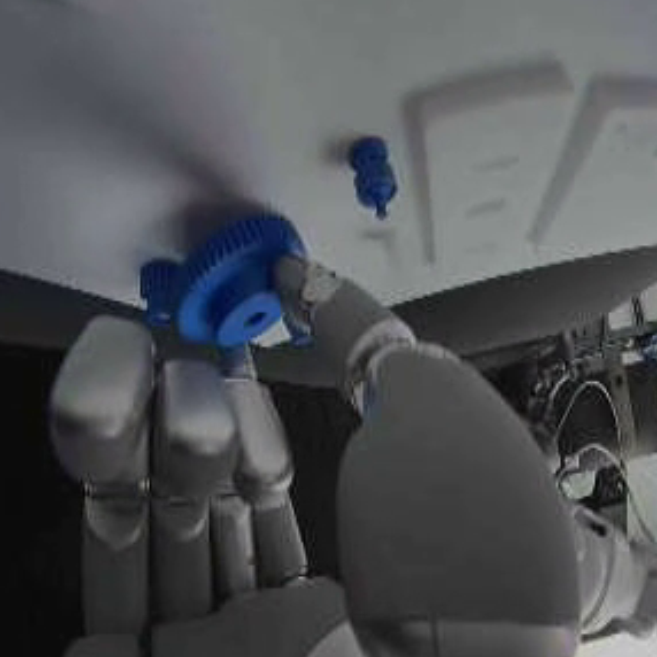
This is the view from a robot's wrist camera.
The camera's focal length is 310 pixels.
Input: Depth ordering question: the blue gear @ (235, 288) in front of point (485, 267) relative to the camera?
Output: yes
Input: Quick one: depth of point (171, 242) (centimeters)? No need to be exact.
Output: 12cm
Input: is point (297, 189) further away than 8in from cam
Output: no
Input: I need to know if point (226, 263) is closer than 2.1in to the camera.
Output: no
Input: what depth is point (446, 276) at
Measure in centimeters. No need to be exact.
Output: 22cm
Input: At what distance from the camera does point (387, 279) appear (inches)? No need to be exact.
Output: 8in
